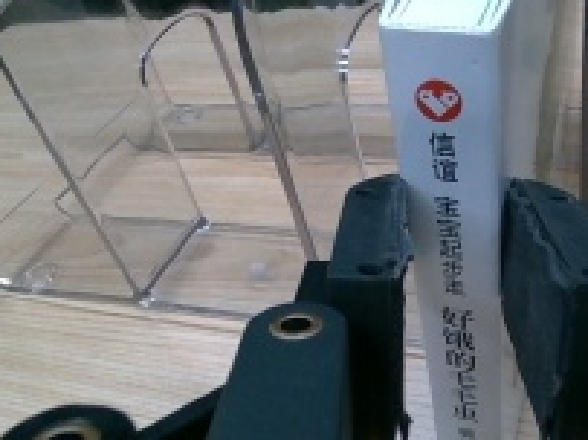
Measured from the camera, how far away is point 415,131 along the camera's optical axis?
8.8 cm

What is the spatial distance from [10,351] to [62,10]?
0.132 m

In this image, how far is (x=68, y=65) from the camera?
0.210 metres

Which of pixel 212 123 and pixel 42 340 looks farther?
pixel 212 123

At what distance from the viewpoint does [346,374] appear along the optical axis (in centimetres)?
6.5

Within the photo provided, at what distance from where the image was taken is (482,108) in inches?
3.21

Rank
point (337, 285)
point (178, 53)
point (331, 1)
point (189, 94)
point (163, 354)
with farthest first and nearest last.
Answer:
point (178, 53) > point (189, 94) > point (163, 354) > point (331, 1) > point (337, 285)

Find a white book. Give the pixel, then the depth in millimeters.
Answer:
[459,154], 88 millimeters

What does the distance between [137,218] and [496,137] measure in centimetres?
17.9

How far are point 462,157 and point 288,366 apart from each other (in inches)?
1.60

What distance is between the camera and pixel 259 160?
0.316 metres

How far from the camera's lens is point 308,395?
0.062 meters

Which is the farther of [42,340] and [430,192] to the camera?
[42,340]

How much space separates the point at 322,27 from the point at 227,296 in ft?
0.354

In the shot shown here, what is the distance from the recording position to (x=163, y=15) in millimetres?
252

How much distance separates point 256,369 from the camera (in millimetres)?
66

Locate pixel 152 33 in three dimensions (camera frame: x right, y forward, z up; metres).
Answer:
(-0.051, 0.247, 0.070)

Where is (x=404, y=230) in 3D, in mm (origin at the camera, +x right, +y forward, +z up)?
(16, 87, -1)

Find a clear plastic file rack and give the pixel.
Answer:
(82, 137)
